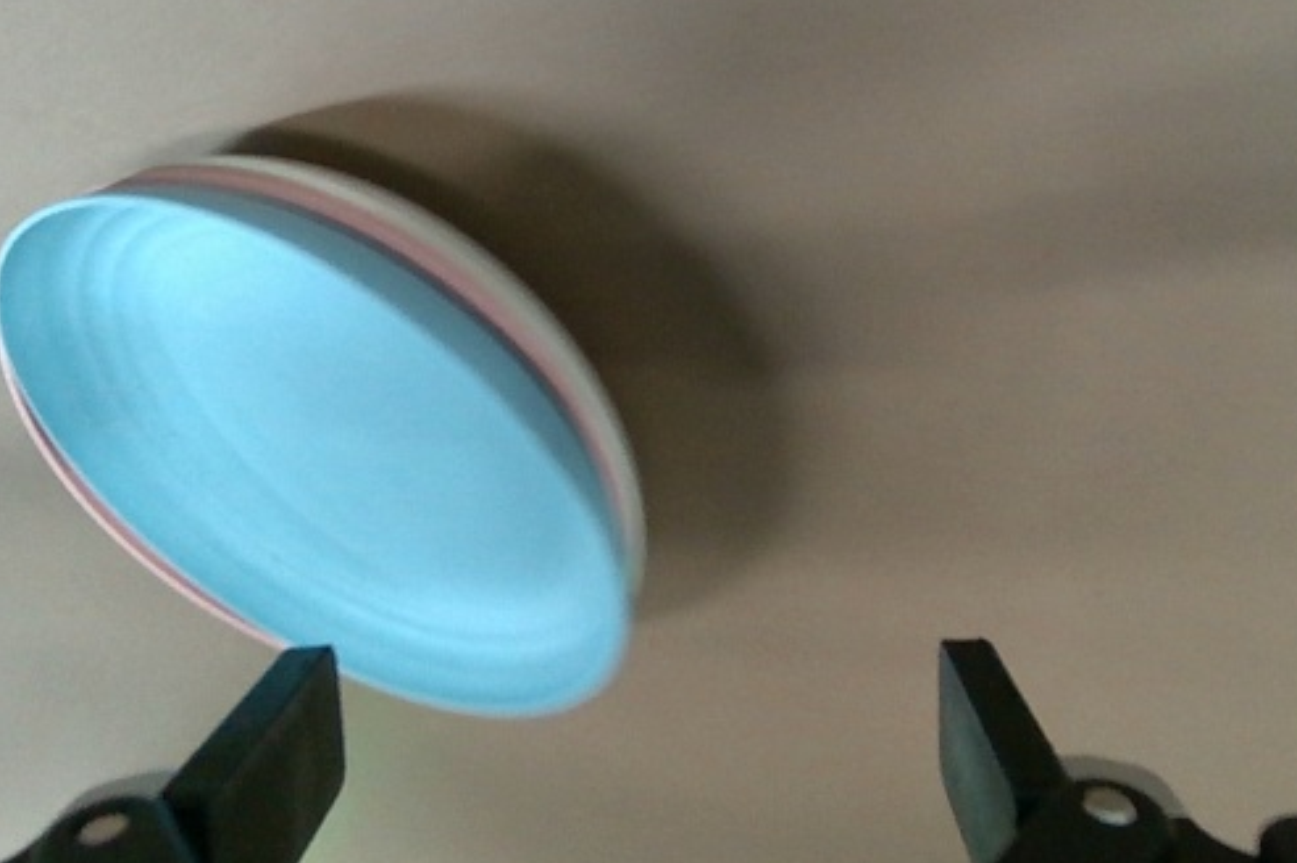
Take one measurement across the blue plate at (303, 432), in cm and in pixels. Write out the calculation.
Actual size ≈ 19.2 cm
Edge pixels: (0, 252), (626, 621)
Apparent size = sqrt((626 - 0)^2 + (621 - 252)^2) = 727 px
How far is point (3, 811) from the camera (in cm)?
67.2
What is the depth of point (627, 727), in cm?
38.2
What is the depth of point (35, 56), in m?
0.29
